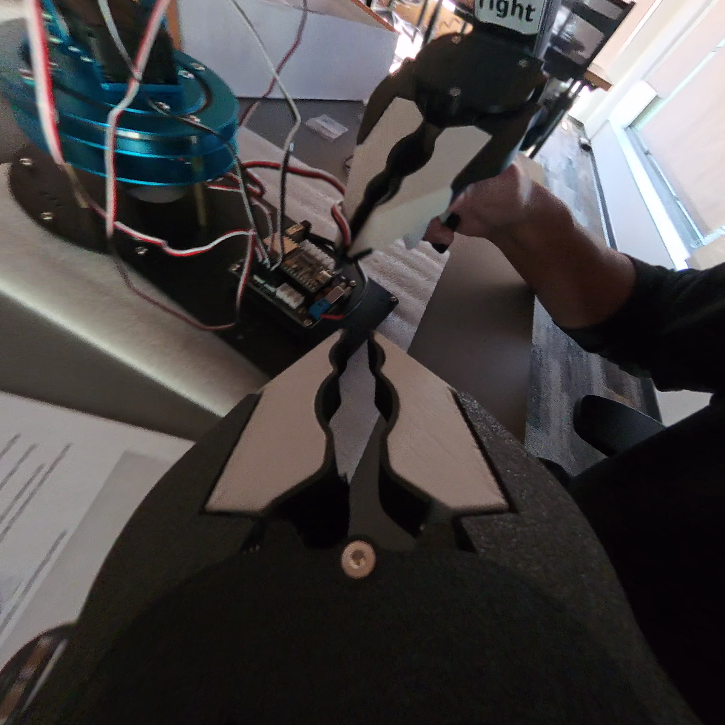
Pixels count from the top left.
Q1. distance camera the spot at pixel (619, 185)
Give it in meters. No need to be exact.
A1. roughly 2.93m

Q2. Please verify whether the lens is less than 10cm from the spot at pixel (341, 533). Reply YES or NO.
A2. NO

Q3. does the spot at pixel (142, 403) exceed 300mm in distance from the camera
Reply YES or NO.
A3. NO

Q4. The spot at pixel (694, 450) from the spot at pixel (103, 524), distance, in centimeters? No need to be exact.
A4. roughly 39cm

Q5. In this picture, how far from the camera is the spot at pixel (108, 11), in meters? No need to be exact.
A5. roughly 0.14m

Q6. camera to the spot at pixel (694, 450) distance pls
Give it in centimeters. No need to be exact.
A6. roughly 23cm

